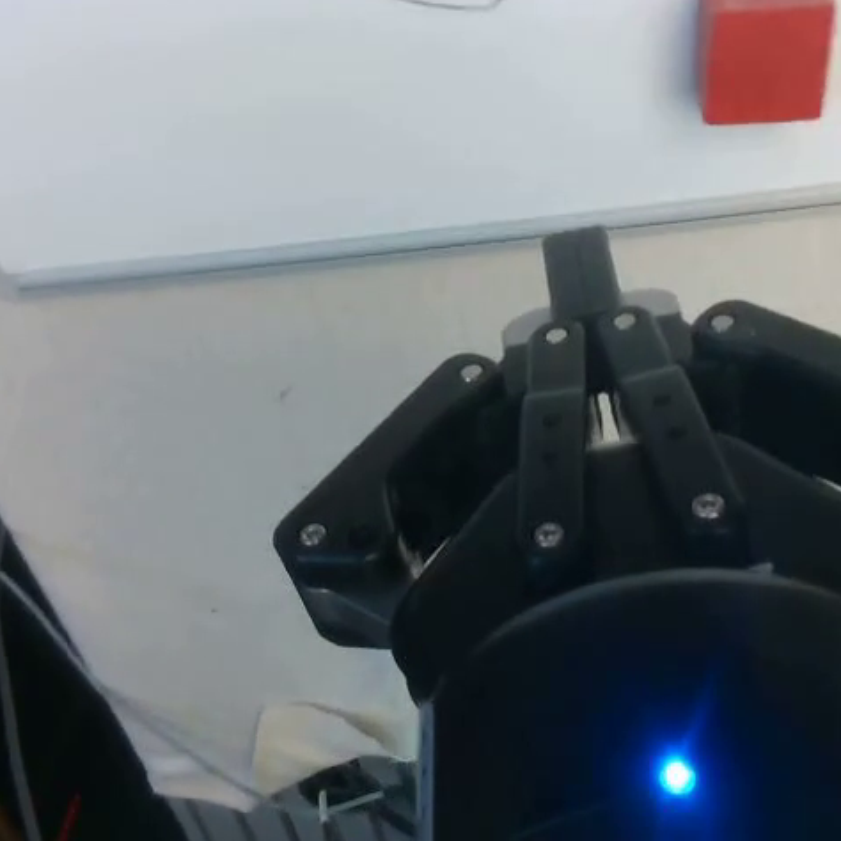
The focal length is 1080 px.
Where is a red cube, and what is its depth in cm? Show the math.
Location: (763, 38)
Opposite edges: (701, 56), (829, 56)
Apparent span = 829 − 701 = 128 px
Physical span ≈ 5.0 cm
Distance = focal length × physical span / apparent span = 1080 × 5.0 / 128 = 42.2 cm
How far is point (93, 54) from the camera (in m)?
0.517
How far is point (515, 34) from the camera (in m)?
0.492
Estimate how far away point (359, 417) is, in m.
0.654
